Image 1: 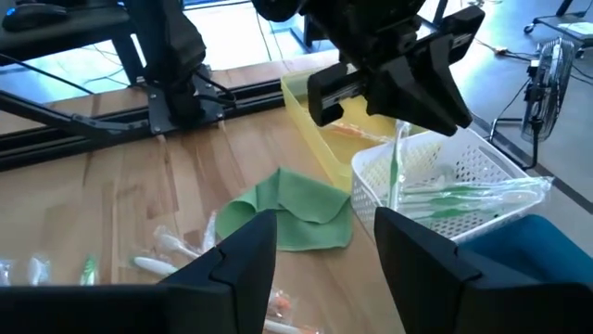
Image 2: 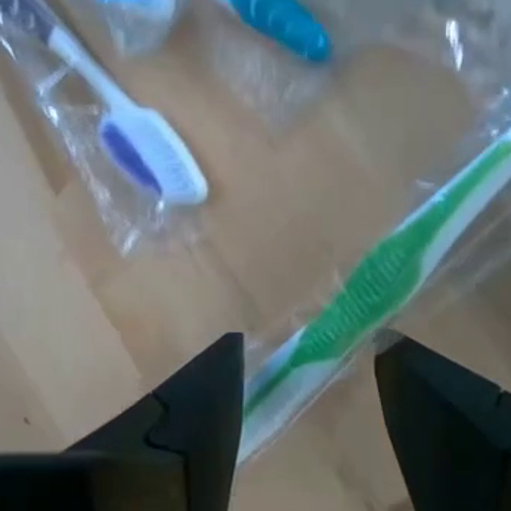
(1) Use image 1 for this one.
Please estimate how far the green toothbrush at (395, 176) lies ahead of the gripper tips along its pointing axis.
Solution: about 26.1 centimeters
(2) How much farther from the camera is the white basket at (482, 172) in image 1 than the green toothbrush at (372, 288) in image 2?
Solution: 30.8 centimeters
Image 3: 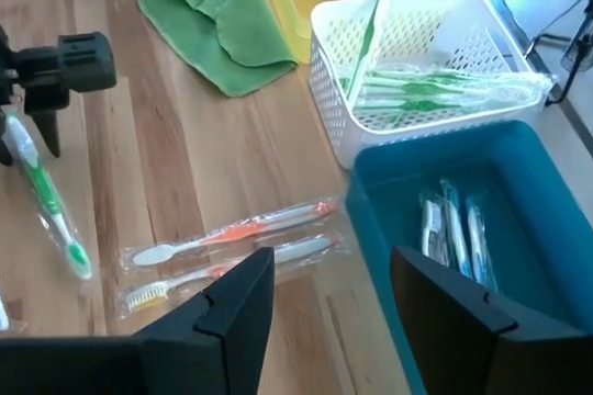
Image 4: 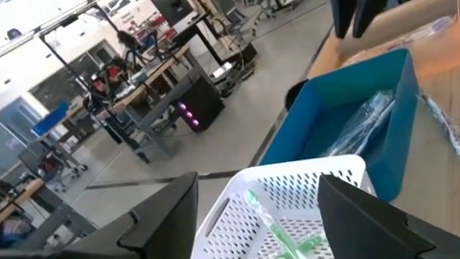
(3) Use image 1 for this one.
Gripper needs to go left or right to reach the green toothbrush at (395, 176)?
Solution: right
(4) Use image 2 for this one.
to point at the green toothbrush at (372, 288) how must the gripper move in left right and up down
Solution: right by 1.1 centimeters, up by 1.4 centimeters
